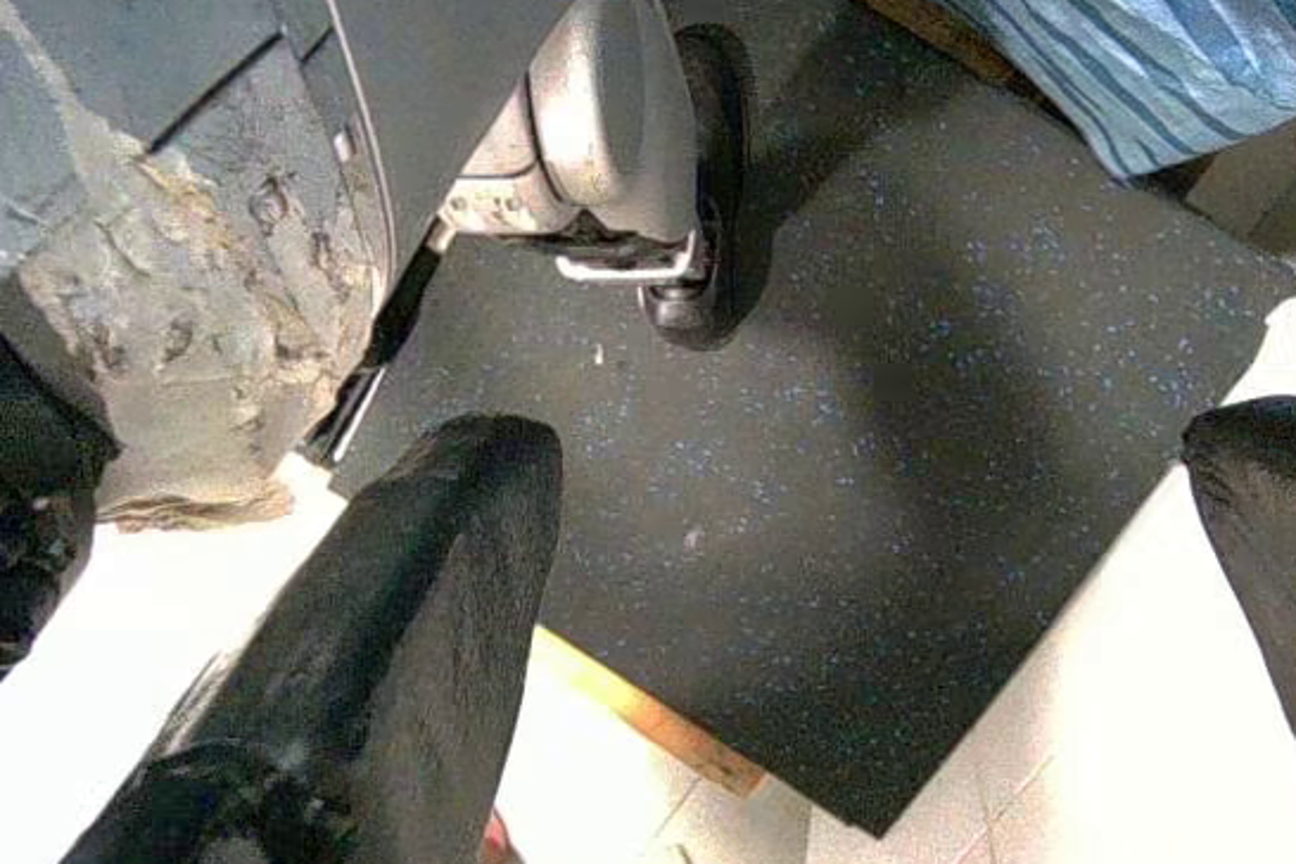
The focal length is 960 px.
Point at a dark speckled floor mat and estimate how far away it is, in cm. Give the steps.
Location: (953, 390)
Edge pixels: (589, 656), (958, 69)
Size in pixels = sqrt((958 - 589)^2 + (656 - 69)^2) = 693 px
Actual size ≈ 47.4 cm
Depth = focal length * actual size / size in pixels = 960 * 47.4 / 693 = 65.7 cm
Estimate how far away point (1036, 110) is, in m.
0.586
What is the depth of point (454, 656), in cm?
6.9
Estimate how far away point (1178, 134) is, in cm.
42.8
